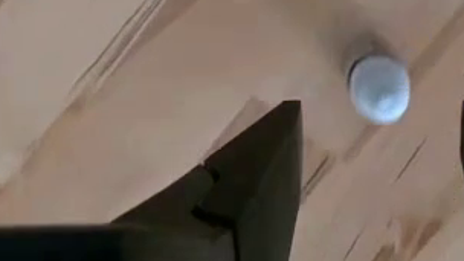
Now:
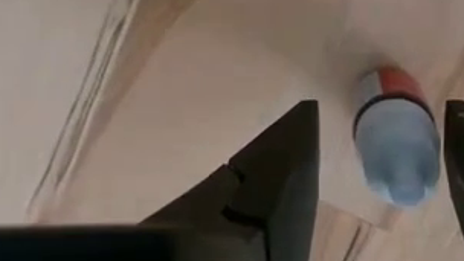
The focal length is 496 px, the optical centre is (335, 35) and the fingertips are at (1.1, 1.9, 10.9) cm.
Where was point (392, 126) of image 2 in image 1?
[378, 73]
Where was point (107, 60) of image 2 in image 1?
out of view
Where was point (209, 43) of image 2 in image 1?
out of view
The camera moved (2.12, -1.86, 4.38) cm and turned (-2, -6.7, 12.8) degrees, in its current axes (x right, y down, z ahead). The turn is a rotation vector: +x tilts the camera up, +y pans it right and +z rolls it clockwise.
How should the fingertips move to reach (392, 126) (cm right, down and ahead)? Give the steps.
Same point in image 1: (378, 73)
Lens distortion: small
Corrected for the turn = (378, 73) rotated by (2, 6.7, -12.8) degrees = (442, 39)
Disparity in y = 39 - 126 = -87 px
Pixels from centre = 39 - 35 = 4 px
Depth = (focal length · move down - pixels from centre · move ahead) / disparity = (496 · (-1.86) - 4 · 4.38) / (-87) = (-922.56 - 17.52) / (-87) = -940.08 / (-87) = 10.8 cm
Right of the camera = (x - centre x) · depth / focal length = (392 - 335) · 10.8 / 496 = 1.2 cm
Down from the camera = (y - centre y) · depth / focal length = (126 - 35) · 10.8 / 496 = 2.0 cm
From the fingertips = (right, down, depth) - fingertips = (1.2, 2.0, 10.8) - (1.1, 1.9, 10.9) = (0.1, 0.1, -0.1) cm
Is that point where the fingertips would close? yes
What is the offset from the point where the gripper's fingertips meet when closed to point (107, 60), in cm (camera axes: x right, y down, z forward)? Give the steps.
Same point in image 1: out of view, so can't triangulate
Estimated depth ≈ 13.2 cm
Right of the camera = (x - centre x) · depth / focal length = (107 - 335) · 13.2 / 496 = -6.1 cm
Down from the camera = (y - centre y) · depth / focal length = (60 - 35) · 13.2 / 496 = 0.7 cm
From the fingertips = (right, down, depth) - fingertips = (-6.1, 0.7, 13.2) - (1.1, 1.9, 10.9) = (-7.2, -1.2, 2.3) cm
Is that point where the fingertips would close? no
